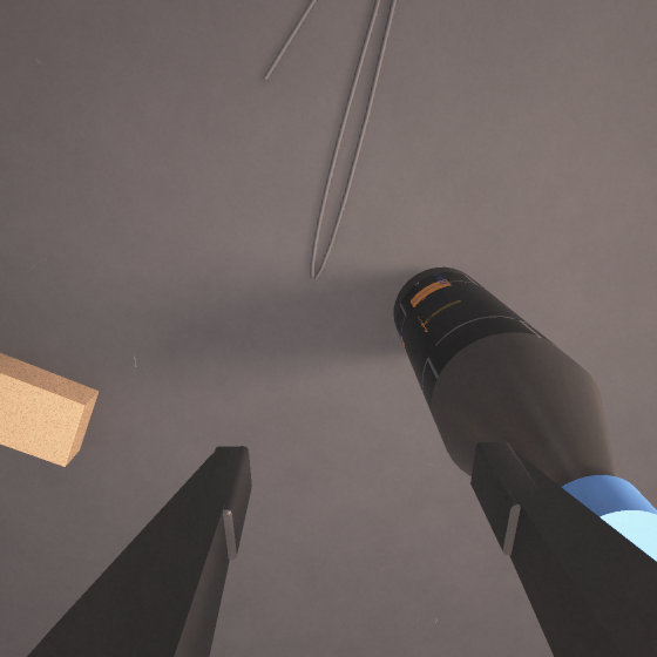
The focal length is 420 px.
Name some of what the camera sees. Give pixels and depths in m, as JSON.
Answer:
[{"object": "box", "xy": [42, 411], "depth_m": 0.302}, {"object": "bottle", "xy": [514, 394], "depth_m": 0.148}]

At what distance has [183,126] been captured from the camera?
25.3cm

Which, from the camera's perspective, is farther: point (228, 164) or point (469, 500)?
point (469, 500)

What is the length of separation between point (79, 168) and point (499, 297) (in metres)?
0.29

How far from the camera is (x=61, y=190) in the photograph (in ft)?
0.88

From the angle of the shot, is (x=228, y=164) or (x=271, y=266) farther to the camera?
(x=271, y=266)

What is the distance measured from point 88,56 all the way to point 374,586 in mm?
467

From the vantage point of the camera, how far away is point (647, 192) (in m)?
0.27

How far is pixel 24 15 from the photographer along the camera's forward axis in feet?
0.77

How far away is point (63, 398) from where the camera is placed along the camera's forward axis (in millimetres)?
298

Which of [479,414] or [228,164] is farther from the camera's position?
[228,164]

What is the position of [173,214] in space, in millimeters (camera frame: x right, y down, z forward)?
(-101, -74, 272)

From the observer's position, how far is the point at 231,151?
0.849ft

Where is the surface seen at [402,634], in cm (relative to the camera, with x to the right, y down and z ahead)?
(7.5, 30.8, 42.4)

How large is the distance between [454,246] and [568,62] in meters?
0.12

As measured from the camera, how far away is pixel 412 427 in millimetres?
333

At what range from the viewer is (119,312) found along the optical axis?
0.30 metres

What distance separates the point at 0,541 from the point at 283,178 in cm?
40.7
